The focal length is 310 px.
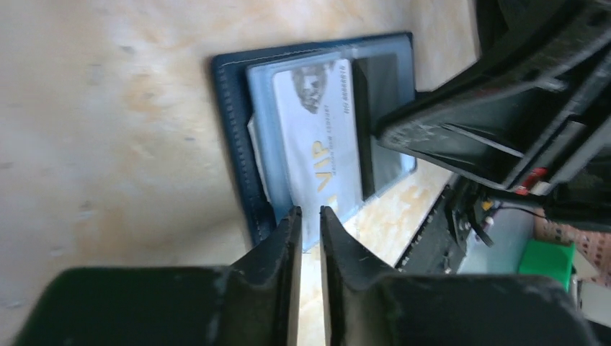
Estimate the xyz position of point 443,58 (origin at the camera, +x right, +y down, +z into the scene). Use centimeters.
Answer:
(11.5, -10.0, 26.9)

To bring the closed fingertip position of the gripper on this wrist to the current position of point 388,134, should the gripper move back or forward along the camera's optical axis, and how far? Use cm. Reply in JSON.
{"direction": "forward", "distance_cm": 2.9}

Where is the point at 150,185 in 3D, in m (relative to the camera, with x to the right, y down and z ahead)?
(-0.058, 0.005, 0.112)

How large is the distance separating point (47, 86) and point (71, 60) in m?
0.01

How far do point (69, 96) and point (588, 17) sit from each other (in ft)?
0.69

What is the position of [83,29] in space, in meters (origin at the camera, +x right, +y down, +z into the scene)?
(-0.068, -0.043, 0.092)

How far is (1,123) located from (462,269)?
424 millimetres

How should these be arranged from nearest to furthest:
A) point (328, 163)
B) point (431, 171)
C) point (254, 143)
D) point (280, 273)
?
point (280, 273) → point (254, 143) → point (328, 163) → point (431, 171)

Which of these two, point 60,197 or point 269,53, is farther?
point 269,53

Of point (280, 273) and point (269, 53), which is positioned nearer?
point (280, 273)

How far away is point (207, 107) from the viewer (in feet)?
0.40

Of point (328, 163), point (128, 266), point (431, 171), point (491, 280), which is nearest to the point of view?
point (491, 280)

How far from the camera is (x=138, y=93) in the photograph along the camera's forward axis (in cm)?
10.5

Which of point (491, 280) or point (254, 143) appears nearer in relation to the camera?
point (491, 280)

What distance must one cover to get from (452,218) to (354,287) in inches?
12.37

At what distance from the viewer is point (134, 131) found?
10.6 cm

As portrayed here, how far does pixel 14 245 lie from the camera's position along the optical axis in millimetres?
88

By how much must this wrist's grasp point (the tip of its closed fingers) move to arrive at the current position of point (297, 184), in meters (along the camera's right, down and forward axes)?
(-0.007, -0.014, 0.002)

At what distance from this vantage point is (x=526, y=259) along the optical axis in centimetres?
66.1

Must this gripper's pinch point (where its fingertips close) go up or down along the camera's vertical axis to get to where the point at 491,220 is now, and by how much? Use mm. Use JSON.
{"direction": "down", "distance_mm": 47}

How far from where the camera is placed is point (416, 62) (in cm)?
23.5

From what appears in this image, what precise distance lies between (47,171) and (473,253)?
0.44m

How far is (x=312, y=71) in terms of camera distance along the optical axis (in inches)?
5.79

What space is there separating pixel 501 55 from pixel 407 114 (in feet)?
0.20

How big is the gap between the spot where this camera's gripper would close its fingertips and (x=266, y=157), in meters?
0.04

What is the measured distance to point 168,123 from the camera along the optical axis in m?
0.11

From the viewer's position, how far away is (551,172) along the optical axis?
17.1 centimetres
